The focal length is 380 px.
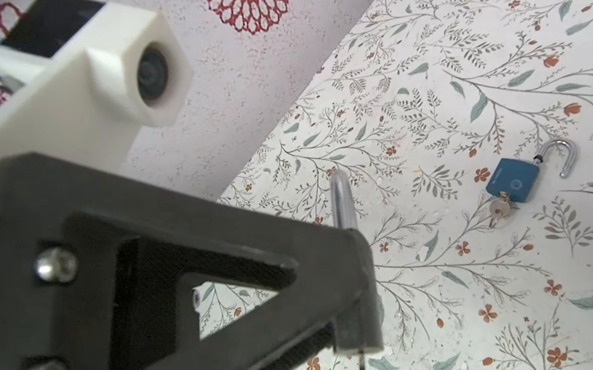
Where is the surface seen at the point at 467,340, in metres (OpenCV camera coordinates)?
(0.142, 0.121, 0.285)

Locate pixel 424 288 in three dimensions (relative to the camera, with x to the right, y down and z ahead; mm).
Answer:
(122, 92, 336)

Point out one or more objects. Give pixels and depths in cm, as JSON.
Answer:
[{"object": "blue padlock", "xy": [514, 180], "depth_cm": 31.7}]

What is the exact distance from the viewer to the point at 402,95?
50.8cm

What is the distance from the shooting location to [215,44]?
672 millimetres

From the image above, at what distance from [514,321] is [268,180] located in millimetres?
405

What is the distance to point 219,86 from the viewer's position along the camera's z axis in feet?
2.281

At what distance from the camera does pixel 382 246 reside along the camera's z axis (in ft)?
1.289

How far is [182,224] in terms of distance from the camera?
0.093m

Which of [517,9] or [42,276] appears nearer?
[42,276]

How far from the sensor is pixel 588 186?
28.4 centimetres

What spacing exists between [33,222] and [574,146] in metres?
0.382

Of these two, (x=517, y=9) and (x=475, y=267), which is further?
(x=517, y=9)

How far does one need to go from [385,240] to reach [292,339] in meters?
0.328

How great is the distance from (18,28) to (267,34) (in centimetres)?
60.2

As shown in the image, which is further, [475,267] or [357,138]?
[357,138]

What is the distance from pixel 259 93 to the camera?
73.3cm

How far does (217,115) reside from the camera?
2.314 feet
